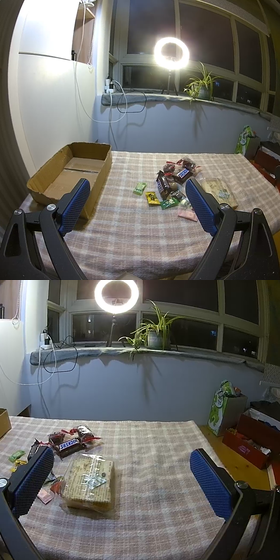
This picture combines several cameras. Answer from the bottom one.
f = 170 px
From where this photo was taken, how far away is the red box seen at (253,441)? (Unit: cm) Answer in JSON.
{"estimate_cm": 74.5}

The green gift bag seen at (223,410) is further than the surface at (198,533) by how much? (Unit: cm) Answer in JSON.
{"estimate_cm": 64.3}

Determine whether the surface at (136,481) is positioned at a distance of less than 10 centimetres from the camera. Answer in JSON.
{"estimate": false}

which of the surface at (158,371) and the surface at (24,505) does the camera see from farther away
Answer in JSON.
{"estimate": "surface at (158,371)"}

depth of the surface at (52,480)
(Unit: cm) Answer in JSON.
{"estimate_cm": 28.3}

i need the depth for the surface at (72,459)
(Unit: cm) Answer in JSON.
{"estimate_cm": 35.3}

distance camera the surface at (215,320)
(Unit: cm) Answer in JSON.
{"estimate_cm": 139.1}

